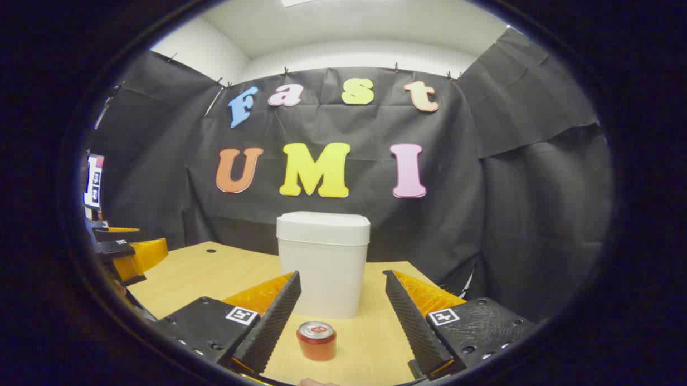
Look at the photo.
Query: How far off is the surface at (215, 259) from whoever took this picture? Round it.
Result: Around 60 cm.
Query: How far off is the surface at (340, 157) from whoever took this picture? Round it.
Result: Around 89 cm.
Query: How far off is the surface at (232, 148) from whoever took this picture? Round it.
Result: Around 91 cm.
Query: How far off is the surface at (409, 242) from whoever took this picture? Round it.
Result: Around 82 cm.
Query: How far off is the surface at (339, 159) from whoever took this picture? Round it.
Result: Around 89 cm.
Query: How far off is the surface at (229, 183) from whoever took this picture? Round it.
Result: Around 88 cm.
